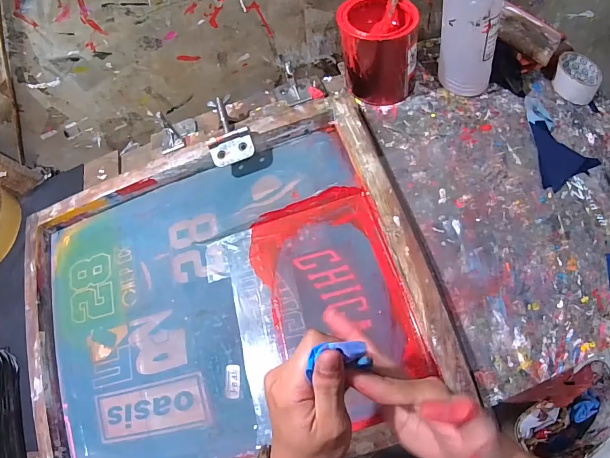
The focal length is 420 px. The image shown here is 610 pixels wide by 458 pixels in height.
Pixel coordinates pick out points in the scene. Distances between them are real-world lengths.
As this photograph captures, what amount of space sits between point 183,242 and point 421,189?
1.089 feet

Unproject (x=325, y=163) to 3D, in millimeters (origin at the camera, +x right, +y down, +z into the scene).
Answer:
(29, -92, 585)

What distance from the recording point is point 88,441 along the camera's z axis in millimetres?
463

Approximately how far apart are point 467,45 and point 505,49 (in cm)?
13.3

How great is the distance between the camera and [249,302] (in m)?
0.508

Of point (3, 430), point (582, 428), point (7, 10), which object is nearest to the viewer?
point (7, 10)

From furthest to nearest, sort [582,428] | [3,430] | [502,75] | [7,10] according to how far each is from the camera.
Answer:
[582,428], [502,75], [3,430], [7,10]

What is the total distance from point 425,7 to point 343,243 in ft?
1.373

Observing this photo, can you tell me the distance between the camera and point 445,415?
0.228 meters

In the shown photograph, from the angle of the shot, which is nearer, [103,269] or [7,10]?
[7,10]

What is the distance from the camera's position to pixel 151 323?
0.523 m

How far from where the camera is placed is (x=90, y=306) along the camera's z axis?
54.4 cm

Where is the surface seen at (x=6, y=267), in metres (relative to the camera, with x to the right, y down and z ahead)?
(-0.539, 0.067, 0.615)

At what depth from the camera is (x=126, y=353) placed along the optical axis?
507 millimetres

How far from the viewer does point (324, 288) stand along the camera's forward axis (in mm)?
507

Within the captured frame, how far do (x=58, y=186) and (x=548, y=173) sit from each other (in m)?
0.811

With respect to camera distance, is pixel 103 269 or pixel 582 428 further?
pixel 582 428

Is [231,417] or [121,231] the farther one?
[121,231]

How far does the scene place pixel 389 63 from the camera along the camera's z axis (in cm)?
54.0

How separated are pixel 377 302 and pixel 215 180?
29.0 cm

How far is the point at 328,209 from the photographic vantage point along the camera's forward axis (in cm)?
54.6

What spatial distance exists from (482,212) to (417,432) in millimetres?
318

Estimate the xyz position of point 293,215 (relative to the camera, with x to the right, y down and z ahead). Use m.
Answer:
(-0.015, -0.018, 0.549)
